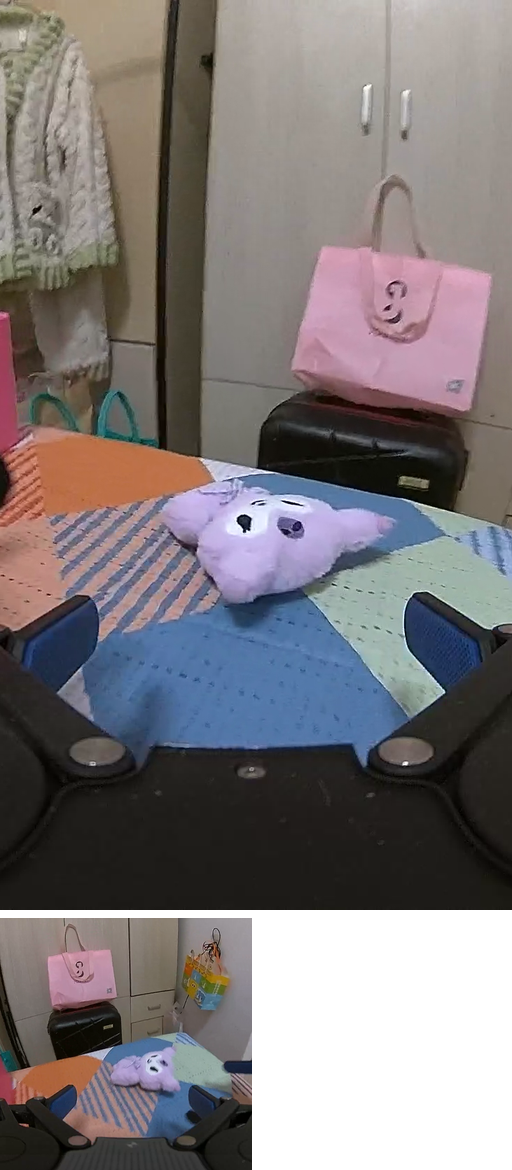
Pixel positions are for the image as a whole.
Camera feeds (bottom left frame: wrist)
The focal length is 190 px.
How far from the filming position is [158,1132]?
222 millimetres

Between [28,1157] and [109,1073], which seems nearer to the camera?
[28,1157]

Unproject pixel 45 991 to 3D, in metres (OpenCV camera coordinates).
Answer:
(-0.418, -0.274, 0.872)

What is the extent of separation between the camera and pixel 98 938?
84.5cm

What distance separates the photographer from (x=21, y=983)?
79.5 cm

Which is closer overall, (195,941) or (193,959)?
(193,959)

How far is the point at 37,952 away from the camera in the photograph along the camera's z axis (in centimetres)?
75.5

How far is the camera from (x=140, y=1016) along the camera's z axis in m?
1.212

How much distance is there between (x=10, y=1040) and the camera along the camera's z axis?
28.10 inches

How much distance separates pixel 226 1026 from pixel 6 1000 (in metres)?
1.176

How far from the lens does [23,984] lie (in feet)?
2.625

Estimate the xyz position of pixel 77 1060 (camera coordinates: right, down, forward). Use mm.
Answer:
(-95, 32, 353)

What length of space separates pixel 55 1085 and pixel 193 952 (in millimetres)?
897

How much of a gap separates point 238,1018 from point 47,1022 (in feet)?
3.248

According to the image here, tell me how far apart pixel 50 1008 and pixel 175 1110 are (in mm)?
881

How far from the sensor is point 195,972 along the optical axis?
2.767ft

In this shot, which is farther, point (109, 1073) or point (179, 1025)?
point (179, 1025)
